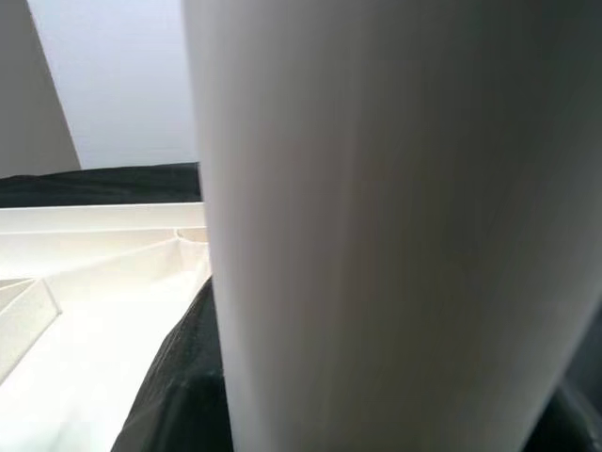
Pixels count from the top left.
How much distance separates the camera from the spot at pixel (x=290, y=360)? 66 mm
how far is the spot at pixel (x=319, y=14) from the spot at pixel (x=290, y=360) in real life 54 mm
Give the depth of the spot at pixel (x=485, y=125) relative to the camera. 50 mm
Give me the depth of the spot at pixel (x=319, y=14). 49 mm
Depth reading at the spot at pixel (x=277, y=307)? 64 mm
what is distance between the spot at pixel (x=287, y=321) and the spot at pixel (x=244, y=301) 9 mm
what depth is the spot at pixel (x=242, y=205) at 64 mm
